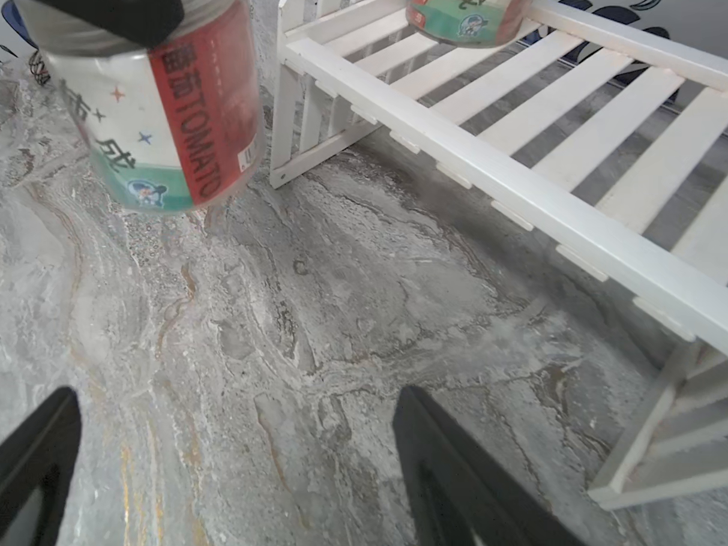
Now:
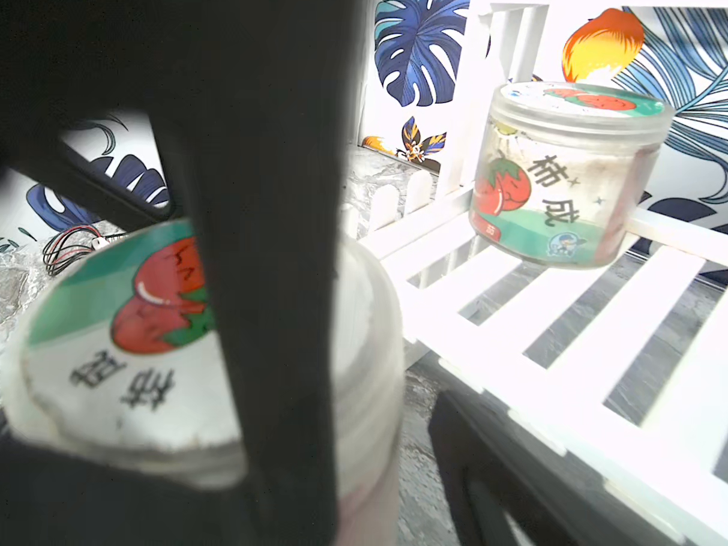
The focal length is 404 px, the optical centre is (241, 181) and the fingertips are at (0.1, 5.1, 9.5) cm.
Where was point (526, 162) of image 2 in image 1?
out of view
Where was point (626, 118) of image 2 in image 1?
out of view
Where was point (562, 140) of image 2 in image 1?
out of view
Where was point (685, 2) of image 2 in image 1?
out of view
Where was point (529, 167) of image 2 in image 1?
out of view
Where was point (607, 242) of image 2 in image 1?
[506, 24]
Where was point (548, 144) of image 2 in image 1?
out of view
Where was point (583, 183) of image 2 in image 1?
out of view
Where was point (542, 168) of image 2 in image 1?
out of view
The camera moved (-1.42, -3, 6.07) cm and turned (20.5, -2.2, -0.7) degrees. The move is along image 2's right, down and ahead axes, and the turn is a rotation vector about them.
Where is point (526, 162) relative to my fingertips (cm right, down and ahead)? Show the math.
Match in image 1: out of view, so can't triangulate
Depth ≈ 23.4 cm
Right of the camera = (x - centre x) · depth / focal length = (526 - 241) · 23.4 / 404 = 16.5 cm
Down from the camera = (y - centre y) · depth / focal length = (162 - 181) · 23.4 / 404 = -1.1 cm
Offset = (right, down, depth) - fingertips = (16.5, -1.1, 23.4) - (0.1, 5.1, 9.5) = (16.4, -6.2, 13.9) cm
Between the fingers? no
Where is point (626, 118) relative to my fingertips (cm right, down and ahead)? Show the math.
Match in image 1: out of view, so can't triangulate
Depth ≈ 20.9 cm
Right of the camera ≈ 20.1 cm
Down from the camera ≈ -3.1 cm
Offset = (right, down, depth) - fingertips = (20.1, -3.1, 20.9) - (0.1, 5.1, 9.5) = (20.0, -8.2, 11.4) cm
Between the fingers? no
